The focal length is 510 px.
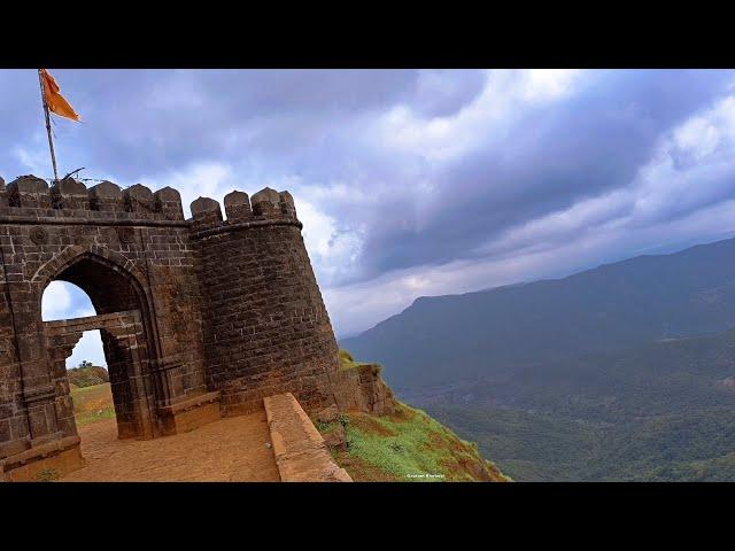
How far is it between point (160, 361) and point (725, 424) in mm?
58177

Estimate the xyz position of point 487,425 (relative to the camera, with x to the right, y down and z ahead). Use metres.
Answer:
(16.97, 21.19, 71.88)

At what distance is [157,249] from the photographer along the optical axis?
38.1 feet

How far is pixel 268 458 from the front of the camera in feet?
24.8

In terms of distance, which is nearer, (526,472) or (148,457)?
(148,457)

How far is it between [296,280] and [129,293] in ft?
12.3

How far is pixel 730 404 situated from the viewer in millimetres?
63531

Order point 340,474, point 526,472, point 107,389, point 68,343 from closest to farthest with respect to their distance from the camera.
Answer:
point 340,474 → point 68,343 → point 107,389 → point 526,472

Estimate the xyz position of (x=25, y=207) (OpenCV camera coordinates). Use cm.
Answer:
(-632, -126, 940)

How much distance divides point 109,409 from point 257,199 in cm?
1040

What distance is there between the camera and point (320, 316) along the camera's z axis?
1298 cm

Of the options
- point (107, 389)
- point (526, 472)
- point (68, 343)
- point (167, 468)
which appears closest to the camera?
point (167, 468)

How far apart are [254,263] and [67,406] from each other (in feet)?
15.8

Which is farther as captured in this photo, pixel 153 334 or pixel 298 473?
pixel 153 334

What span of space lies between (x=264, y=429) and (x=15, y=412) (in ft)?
13.8

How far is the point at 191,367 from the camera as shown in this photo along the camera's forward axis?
11.7 metres

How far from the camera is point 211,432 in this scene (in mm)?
10422

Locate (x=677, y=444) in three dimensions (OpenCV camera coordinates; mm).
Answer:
(28744, 15732, 47219)

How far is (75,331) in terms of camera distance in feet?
32.7

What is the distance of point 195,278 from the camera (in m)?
12.2

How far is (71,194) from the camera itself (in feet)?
33.7

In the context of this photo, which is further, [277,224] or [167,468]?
[277,224]

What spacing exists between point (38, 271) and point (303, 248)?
6.05 m
